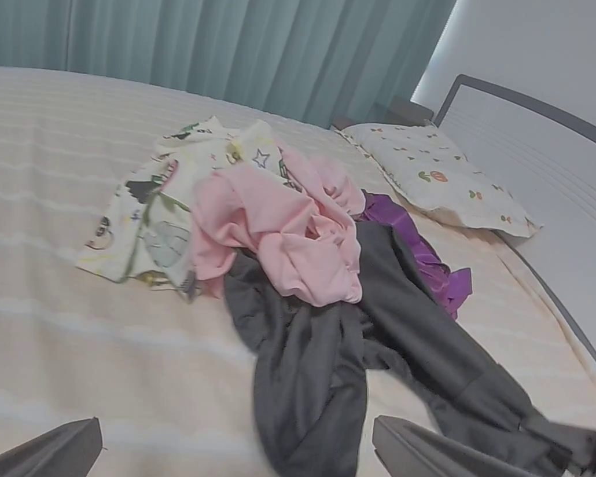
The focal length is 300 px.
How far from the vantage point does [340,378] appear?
0.229 meters

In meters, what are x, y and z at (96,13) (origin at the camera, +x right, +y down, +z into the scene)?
(-0.834, -1.064, 1.001)

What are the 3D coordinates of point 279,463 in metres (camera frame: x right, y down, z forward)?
(-0.006, 0.138, 0.156)

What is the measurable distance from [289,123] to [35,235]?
3.146ft

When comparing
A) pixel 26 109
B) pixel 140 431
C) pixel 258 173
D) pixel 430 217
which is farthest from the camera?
pixel 430 217

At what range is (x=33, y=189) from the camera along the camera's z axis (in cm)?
27.4

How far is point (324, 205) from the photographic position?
0.330 m

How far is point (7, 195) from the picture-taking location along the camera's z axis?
0.813 ft

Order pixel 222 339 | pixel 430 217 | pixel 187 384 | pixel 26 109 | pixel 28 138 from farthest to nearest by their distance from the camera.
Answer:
pixel 430 217
pixel 26 109
pixel 28 138
pixel 222 339
pixel 187 384

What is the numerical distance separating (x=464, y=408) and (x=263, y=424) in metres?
0.193

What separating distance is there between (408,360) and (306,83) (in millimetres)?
1456

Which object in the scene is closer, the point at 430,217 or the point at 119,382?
the point at 119,382

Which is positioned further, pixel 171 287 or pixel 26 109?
pixel 26 109

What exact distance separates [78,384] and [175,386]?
6.6cm

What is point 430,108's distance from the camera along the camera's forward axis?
4.505 ft

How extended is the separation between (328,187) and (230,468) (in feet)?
0.992

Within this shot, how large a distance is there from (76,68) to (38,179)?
4.340 ft

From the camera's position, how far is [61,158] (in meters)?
0.350

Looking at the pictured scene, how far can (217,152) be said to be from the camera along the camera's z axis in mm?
318

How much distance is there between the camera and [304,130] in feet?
3.467

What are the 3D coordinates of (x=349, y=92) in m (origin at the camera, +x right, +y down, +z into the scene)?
(0.286, -0.757, 1.526)

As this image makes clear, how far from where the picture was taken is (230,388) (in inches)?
7.70

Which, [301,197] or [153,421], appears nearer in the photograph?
[153,421]
